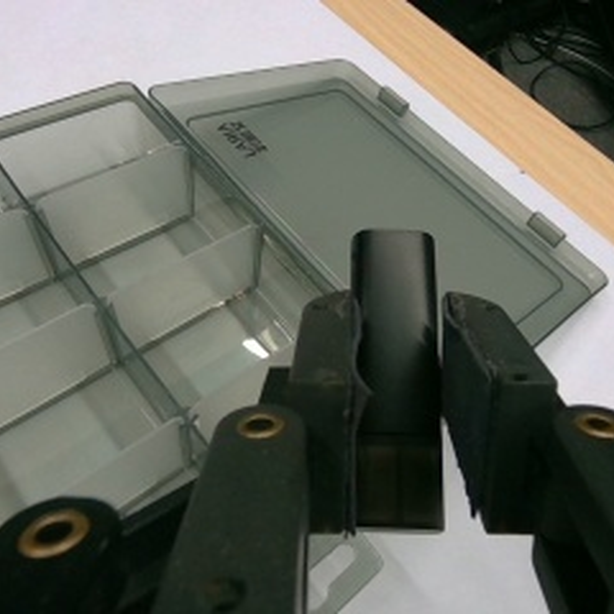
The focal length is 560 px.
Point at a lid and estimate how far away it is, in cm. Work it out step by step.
Position in the image: (374, 180)
Edges: (230, 77), (544, 337)
Size in the image = √((544 - 230)² + (337 - 77)²) = 408 px
Real size ≈ 20.0 cm
Depth = focal length × real size / size in the image = 560 × 20.0 / 408 = 27.5 cm
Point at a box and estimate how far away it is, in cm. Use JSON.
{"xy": [3, 321], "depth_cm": 21.1}
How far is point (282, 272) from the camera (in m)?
0.244
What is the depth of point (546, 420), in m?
0.071
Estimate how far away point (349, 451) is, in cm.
7.3
